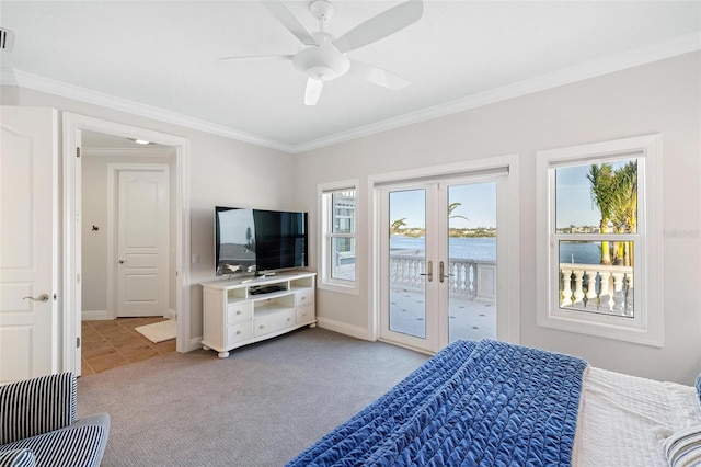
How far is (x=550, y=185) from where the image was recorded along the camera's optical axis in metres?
2.69

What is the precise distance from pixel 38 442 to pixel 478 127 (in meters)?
3.71

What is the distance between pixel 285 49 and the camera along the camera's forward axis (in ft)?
7.41

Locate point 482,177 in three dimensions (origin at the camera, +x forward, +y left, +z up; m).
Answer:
(3.11, -1.33, 0.57)

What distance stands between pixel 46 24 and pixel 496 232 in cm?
380

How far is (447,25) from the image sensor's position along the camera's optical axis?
1972 millimetres

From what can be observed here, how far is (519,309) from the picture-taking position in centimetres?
281

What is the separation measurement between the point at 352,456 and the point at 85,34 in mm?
2944

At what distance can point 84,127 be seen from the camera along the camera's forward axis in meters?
2.92

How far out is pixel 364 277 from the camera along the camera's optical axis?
4.00 m

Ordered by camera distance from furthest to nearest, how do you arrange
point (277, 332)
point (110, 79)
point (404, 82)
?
point (277, 332) > point (110, 79) > point (404, 82)

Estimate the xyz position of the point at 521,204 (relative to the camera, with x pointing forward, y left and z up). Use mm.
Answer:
(2791, -1553, 263)

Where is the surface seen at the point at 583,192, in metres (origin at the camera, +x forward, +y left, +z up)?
(2.61, -1.97, 0.35)

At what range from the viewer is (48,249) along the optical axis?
7.73ft

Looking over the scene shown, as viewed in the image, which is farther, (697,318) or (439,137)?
(439,137)

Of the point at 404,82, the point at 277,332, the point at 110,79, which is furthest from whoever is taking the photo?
the point at 277,332

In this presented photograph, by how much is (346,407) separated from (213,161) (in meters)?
3.17

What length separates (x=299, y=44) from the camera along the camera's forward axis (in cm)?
217

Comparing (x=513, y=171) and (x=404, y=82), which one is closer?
(x=404, y=82)

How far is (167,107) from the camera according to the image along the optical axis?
130 inches

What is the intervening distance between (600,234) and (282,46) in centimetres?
288

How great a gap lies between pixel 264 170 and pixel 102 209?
2793 millimetres

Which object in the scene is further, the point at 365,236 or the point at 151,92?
the point at 365,236
